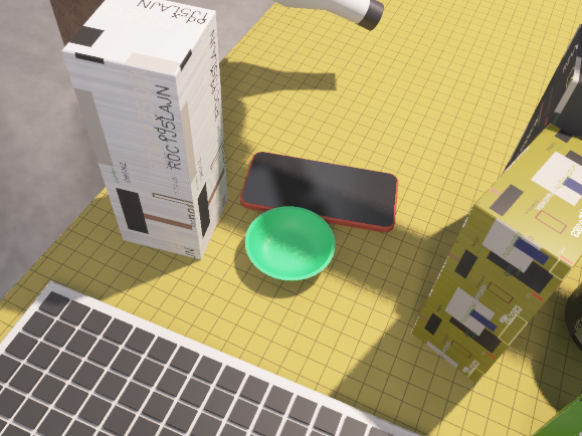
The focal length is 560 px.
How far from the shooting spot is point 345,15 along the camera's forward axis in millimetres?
576

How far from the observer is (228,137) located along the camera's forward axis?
0.585 meters

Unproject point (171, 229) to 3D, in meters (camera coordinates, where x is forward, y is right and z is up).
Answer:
(0.466, -0.098, -0.009)

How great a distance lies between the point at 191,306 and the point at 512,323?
247 millimetres

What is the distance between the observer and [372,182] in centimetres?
54.6

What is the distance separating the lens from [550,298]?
485 mm

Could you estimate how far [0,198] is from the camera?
55.38 inches

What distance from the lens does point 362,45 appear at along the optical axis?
69.2 cm

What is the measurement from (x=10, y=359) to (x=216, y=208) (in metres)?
0.196

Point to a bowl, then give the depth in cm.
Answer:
(289,243), 50.2 cm

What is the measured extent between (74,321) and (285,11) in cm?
48.1

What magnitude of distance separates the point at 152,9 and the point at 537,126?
0.287 meters

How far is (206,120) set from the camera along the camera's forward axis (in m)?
0.412

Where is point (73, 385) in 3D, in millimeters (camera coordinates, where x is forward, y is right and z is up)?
(406, -155, -119)

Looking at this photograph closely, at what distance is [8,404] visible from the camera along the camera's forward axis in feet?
1.290

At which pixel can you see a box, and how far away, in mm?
[154,117], 366 mm
